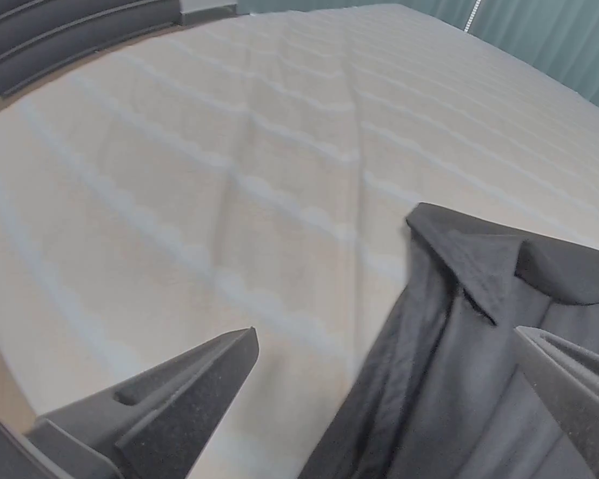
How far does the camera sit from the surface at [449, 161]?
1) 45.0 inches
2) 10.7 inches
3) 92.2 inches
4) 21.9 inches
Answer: 2
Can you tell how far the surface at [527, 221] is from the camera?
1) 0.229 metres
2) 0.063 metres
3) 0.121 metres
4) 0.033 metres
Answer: 1
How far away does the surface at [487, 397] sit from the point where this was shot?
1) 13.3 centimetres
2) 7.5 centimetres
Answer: 1
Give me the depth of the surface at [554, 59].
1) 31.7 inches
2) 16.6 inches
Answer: 1
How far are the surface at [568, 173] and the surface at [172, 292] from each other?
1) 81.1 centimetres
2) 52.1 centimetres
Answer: 2
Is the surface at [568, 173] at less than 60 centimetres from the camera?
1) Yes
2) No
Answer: 1
